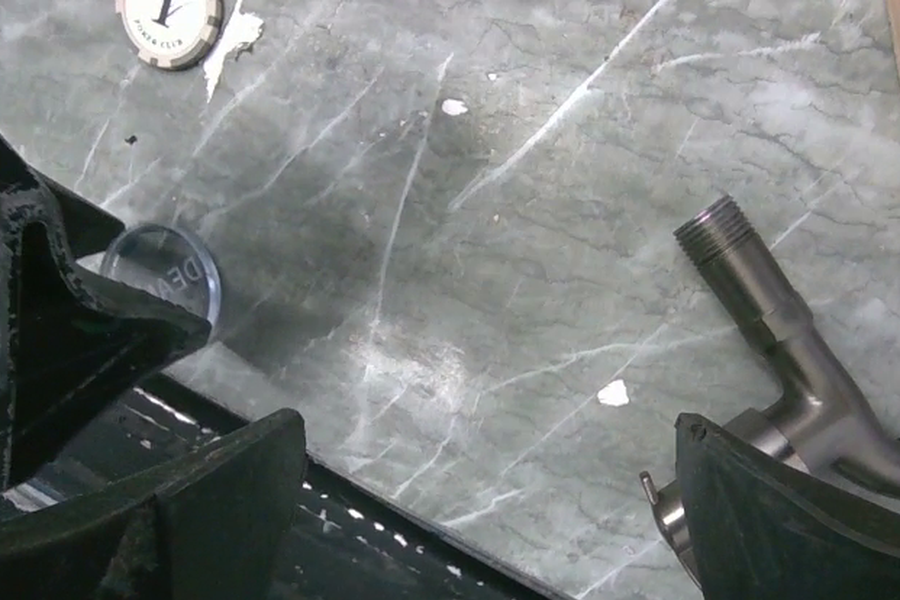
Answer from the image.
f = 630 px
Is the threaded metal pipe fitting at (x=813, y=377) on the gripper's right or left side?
right
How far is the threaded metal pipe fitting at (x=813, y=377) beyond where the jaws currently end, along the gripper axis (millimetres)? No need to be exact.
roughly 25 mm
